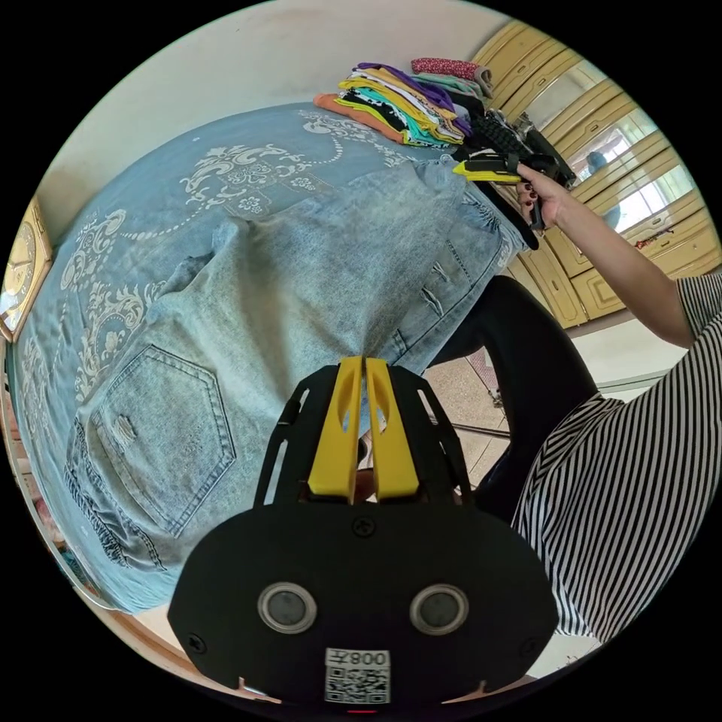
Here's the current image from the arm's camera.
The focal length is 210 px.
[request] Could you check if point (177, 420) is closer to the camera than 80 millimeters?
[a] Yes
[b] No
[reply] b
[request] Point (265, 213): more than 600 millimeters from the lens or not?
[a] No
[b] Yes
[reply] a
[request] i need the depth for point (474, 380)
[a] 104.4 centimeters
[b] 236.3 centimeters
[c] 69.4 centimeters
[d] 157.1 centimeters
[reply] a
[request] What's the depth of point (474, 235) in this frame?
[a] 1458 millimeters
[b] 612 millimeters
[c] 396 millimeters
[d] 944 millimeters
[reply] c
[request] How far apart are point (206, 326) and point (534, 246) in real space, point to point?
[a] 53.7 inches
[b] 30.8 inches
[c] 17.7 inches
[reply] b
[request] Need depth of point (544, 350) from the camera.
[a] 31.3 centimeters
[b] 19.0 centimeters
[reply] a
